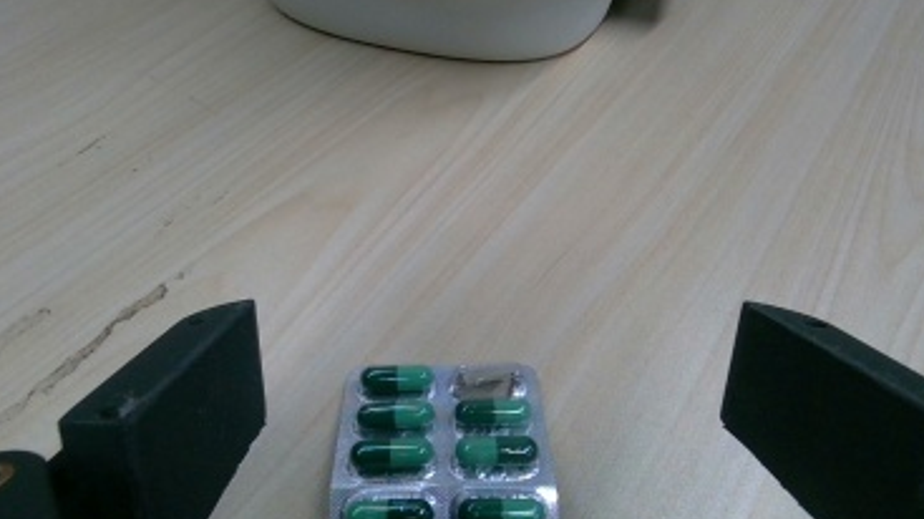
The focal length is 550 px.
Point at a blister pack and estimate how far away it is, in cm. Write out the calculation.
Location: (444, 484)
Opposite edges: (333, 477), (555, 477)
Apparent span = 555 - 333 = 222 px
Actual span ~ 5.9 cm
Distance from the camera = focal length * actual span / apparent span = 550 * 5.9 / 222 = 14.6 cm
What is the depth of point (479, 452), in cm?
14.6
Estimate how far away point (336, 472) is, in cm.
14.7
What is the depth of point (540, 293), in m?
0.187
